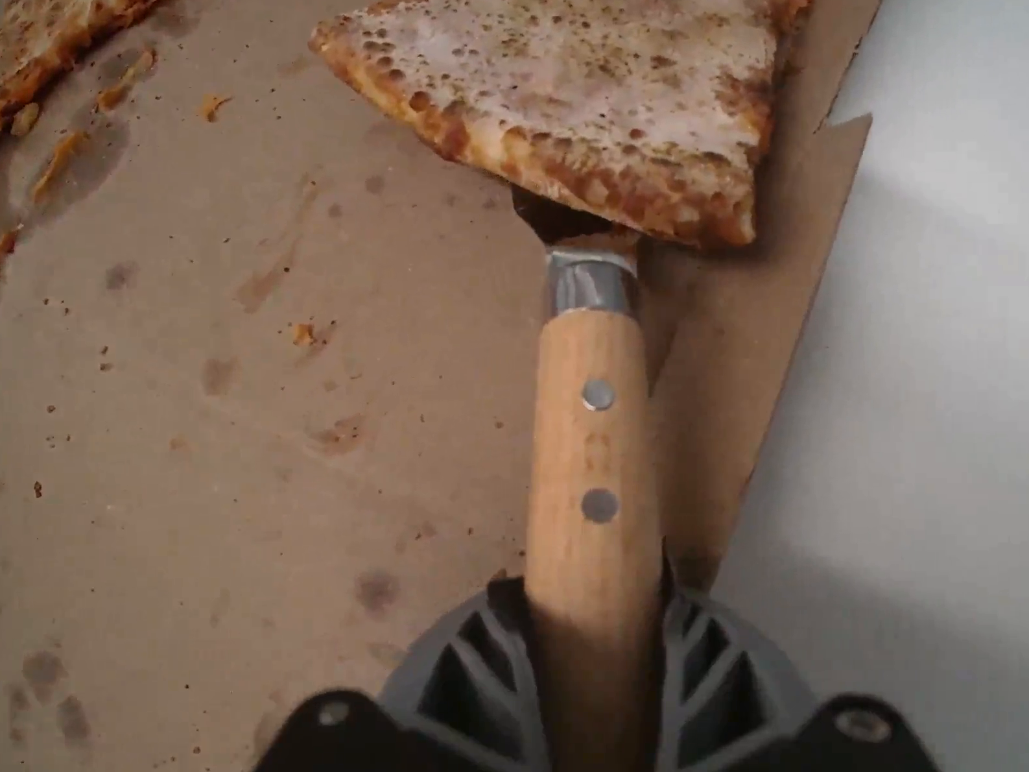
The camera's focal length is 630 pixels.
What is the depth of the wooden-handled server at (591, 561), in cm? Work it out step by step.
Physical span ≈ 2.1 cm
Edges: (526, 563), (661, 560)
Span in the image = √((661 - 526)² + (563 - 560)²) = 135 px
Distance from the camera = focal length × physical span / span in the image = 630 × 2.1 / 135 = 9.8 cm
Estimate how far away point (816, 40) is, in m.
0.167
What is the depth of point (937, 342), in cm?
15.4
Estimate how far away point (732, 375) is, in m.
0.142
